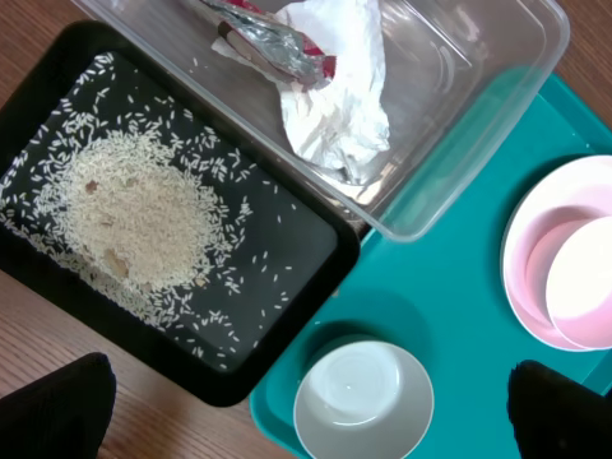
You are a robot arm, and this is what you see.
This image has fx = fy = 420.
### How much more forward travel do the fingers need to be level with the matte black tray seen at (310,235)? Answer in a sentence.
Along the gripper's pointing direction, the matte black tray seen at (310,235) lies ahead of the fingertips by 25.5 cm.

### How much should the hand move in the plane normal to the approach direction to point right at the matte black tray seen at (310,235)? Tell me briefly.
You'd move 0.3 cm left and 9.2 cm down.

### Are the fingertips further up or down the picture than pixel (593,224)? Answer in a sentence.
The fingertips are further down in the picture.

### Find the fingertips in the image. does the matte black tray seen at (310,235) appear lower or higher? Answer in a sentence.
The matte black tray seen at (310,235) is higher in the image.

